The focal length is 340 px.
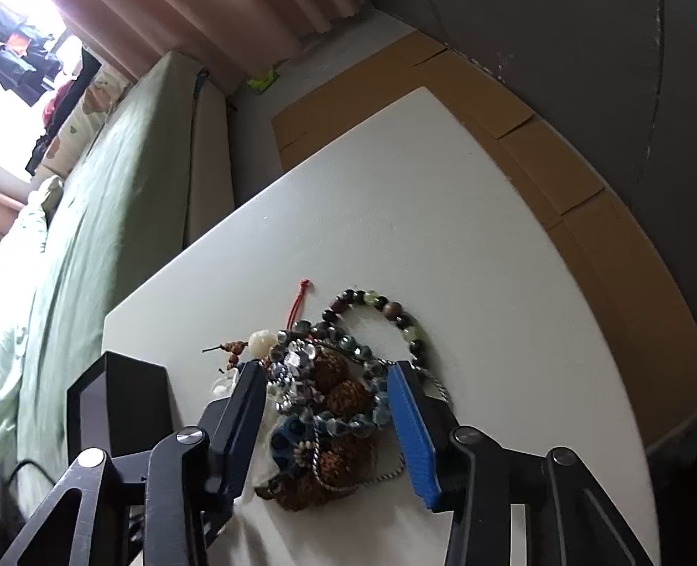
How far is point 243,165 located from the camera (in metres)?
1.14

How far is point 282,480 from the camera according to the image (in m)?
0.15

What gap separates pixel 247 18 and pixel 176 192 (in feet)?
3.09

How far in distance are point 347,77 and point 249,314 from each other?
3.648 ft

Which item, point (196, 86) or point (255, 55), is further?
point (255, 55)

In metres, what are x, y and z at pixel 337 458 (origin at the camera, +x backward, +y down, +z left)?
(-0.139, 0.079, 0.004)

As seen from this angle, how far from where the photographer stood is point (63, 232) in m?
0.78

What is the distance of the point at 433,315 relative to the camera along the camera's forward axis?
16.1 centimetres

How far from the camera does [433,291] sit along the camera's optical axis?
0.543 ft

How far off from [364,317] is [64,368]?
0.51m

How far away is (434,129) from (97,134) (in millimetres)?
1626

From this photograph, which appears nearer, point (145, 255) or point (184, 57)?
point (145, 255)

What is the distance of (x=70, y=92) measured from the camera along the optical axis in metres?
1.08

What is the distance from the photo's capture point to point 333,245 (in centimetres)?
20.9

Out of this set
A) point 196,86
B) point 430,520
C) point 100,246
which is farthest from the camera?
point 196,86

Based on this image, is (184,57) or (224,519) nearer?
(224,519)

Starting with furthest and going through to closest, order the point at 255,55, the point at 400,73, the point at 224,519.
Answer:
the point at 255,55, the point at 400,73, the point at 224,519

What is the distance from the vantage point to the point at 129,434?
0.18 metres

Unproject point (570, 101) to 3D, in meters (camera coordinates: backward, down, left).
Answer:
(-0.481, -0.341, -0.430)

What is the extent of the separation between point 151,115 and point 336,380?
2.940 ft

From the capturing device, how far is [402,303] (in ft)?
0.56

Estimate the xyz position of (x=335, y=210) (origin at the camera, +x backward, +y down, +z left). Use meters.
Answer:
(-0.218, -0.047, 0.008)

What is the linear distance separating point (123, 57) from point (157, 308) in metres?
1.46
